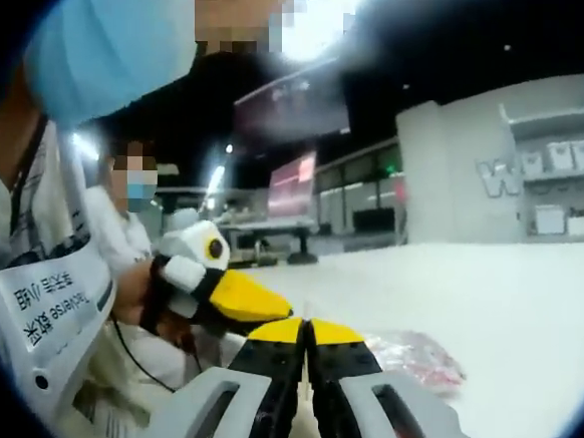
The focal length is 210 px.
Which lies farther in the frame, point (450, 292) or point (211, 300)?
point (450, 292)

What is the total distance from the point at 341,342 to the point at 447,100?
3.568 metres

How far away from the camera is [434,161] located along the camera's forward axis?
92.55 inches

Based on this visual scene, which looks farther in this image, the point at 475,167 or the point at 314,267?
the point at 475,167

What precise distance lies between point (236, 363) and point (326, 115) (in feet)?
2.542

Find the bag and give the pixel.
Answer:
(422, 357)

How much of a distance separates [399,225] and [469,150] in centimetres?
150.4

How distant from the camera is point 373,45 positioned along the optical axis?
174.8 cm

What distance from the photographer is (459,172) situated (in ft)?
7.014

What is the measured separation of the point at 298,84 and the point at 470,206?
2592 mm

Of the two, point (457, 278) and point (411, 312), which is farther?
point (457, 278)

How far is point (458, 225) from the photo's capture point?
2.147m

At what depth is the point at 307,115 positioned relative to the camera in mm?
742

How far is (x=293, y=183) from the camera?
2.745 ft

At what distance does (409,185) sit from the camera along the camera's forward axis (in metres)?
2.712

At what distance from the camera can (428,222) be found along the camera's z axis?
2.443 metres

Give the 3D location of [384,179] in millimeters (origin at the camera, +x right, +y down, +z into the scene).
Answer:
(1626, -693, 3463)

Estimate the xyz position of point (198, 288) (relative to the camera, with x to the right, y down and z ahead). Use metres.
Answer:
(-0.058, 0.042, 0.118)
